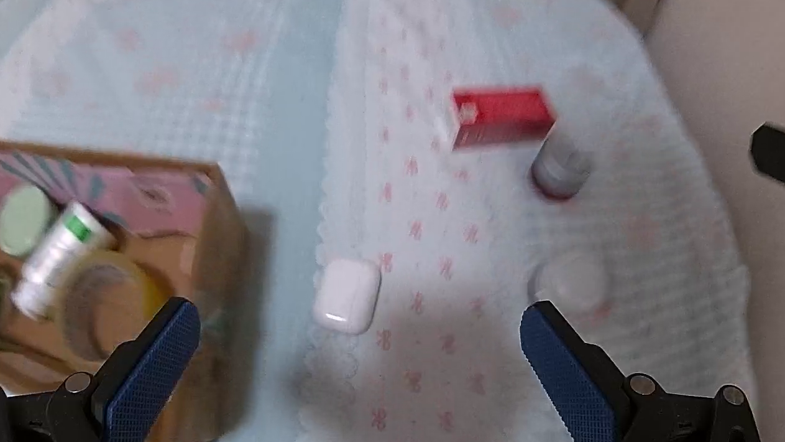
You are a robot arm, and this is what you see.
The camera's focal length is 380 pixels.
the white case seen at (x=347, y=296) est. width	3.8 cm
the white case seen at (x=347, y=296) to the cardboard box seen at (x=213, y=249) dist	8.6 cm
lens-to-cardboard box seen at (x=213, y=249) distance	20.8 cm
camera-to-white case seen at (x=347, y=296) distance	23.3 cm
